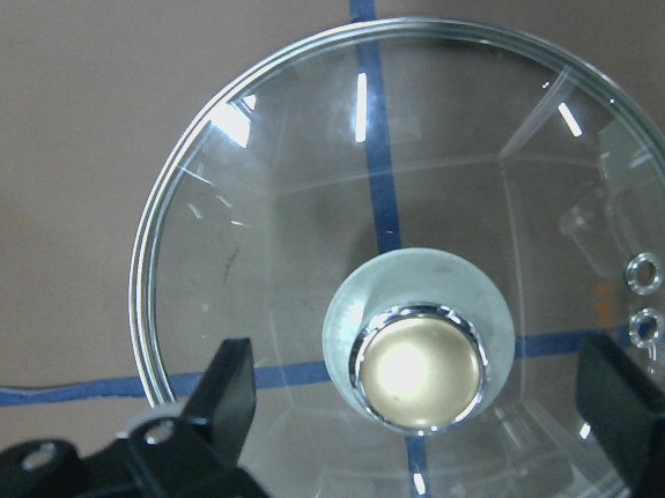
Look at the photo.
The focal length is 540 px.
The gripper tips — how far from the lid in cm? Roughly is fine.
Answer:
Approx. 8 cm
